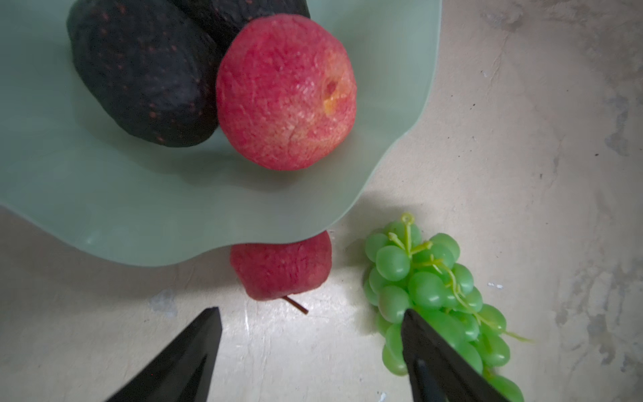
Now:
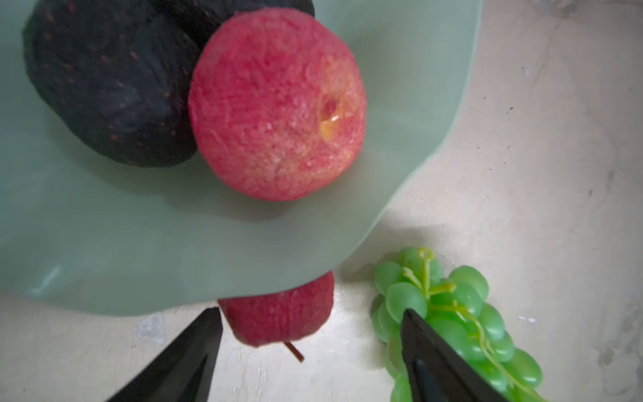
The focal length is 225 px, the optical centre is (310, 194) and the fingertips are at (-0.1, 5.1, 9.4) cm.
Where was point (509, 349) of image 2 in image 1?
[478, 302]
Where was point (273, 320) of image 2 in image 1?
[284, 269]
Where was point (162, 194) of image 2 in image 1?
[184, 171]
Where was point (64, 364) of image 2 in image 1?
[79, 339]
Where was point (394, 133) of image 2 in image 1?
[377, 116]
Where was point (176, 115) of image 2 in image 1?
[203, 98]
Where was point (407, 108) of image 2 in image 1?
[387, 96]
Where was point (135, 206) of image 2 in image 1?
[160, 180]
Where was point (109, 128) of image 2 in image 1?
[150, 106]
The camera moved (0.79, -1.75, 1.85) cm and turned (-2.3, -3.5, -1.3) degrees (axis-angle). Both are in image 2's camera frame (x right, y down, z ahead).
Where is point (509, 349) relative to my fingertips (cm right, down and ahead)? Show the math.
Same point in image 1: (478, 302)
Lens distortion: small
Corrected for the turn = (478, 302) rotated by (2.3, 3.5, 1.3) degrees = (494, 300)
Shift in y = 300 - 349 = -49 px
Pixels from centre = 300 - 194 = 106 px
Depth = (focal length * move down - pixels from centre * move ahead) / shift = (225 * (-1.75) - 106 * 1.85) / (-49) = (-393.75 - 196.1) / (-49) = -589.85 / (-49) = 12.0 cm
Right of the camera: about 10.6 cm
Down from the camera: about 7.7 cm
Offset = (right, down, depth) - fingertips = (10.6, 7.7, 12.0) - (-0.1, 5.1, 9.4) = (10.7, 2.6, 2.6) cm
Would the fingertips close on that exact spot? no
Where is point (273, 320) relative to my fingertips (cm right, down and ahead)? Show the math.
Same point in image 1: (284, 269)
Lens distortion: small
Corrected for the turn = (284, 269) rotated by (2.3, 3.5, 1.3) degrees = (297, 258)
Shift in y = 258 - 320 = -62 px
Pixels from centre = 258 - 194 = 64 px
Depth = (focal length * move down - pixels from centre * move ahead) / shift = (225 * (-1.75) - 64 * 1.85) / (-62) = (-393.75 - 118.4) / (-62) = -512.15 / (-62) = 8.3 cm
Right of the camera: about -1.4 cm
Down from the camera: about 4.3 cm
Offset = (right, down, depth) - fingertips = (-1.4, 4.3, 8.3) - (-0.1, 5.1, 9.4) = (-1.3, -0.8, -1.1) cm
Would the fingertips close on that exact spot? maybe
